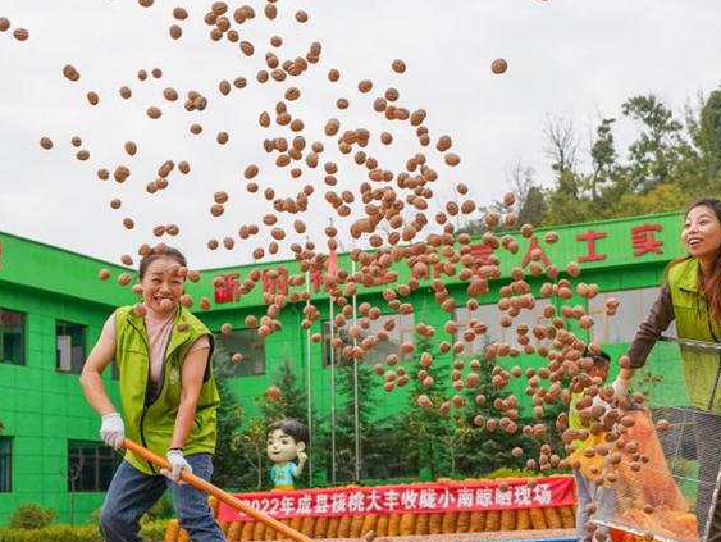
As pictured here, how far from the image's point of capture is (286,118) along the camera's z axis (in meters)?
4.53

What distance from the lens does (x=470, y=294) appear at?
14.9 feet

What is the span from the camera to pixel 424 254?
14.5 ft

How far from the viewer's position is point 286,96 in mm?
4513

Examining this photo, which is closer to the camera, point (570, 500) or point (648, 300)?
point (570, 500)

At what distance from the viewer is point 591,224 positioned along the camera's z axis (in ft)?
69.7

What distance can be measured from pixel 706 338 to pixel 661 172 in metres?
35.6

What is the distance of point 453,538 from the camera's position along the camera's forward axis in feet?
34.5

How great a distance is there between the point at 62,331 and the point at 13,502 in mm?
4062

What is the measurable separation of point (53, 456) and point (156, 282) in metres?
18.8

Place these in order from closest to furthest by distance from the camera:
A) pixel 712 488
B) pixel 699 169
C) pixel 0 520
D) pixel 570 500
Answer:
pixel 712 488, pixel 570 500, pixel 0 520, pixel 699 169

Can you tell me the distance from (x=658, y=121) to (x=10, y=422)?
28.4 m

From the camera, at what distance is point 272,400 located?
521 centimetres

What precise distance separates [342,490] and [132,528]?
30.9 feet

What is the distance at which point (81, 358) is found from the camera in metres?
23.1

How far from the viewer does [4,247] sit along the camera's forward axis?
68.5ft

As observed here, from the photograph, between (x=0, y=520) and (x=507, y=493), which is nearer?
(x=507, y=493)

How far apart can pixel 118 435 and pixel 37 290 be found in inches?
731

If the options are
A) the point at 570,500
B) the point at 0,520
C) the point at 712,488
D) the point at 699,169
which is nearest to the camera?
the point at 712,488

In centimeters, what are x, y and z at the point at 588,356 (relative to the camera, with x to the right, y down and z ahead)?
(104, 39, 467)

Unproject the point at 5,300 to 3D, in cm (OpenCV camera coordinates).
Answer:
(-717, 62, 2126)

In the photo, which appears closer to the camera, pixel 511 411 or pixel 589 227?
pixel 511 411

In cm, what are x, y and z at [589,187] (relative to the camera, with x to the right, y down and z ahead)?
(833, -301, 3758)
